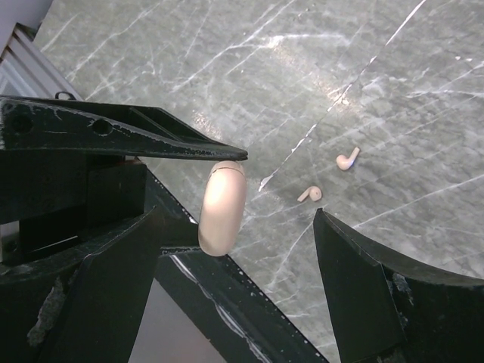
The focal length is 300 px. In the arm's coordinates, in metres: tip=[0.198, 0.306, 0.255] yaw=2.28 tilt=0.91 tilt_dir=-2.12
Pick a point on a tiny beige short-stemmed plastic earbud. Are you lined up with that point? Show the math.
Tiny beige short-stemmed plastic earbud: pixel (313, 192)
Where the gripper would land if lowered vertically: (244, 214)
Error right in the picture ≈ -0.002 m
Error up in the picture ≈ -0.002 m
Picture right, in the arm's axes = (cos(yaw), sin(yaw)) = (cos(2.28), sin(2.28)) = (-0.651, 0.759)
Picture up, in the arm's axes = (-sin(yaw), cos(yaw)) = (-0.759, -0.651)
Move = error right × picture right + error up × picture up = -0.002 × (-0.651, 0.759) + (-0.002) × (-0.759, -0.651) = (0.003, 0.000) m
New position = tip + move = (0.198, 0.306) + (0.003, 0.000) = (0.201, 0.306) m
Length of the move = √(0.003² + 0.000²) = 0.003 m
Lined up (within 0.02 m)? 0.003 < 0.02, so yes
